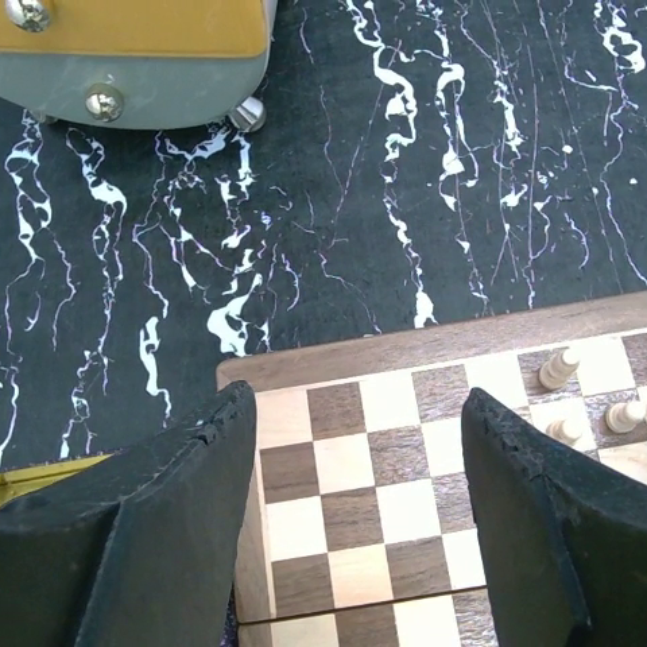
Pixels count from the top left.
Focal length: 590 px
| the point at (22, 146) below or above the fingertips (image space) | above |
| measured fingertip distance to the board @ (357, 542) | 18.6 cm |
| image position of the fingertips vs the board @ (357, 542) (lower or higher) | higher |
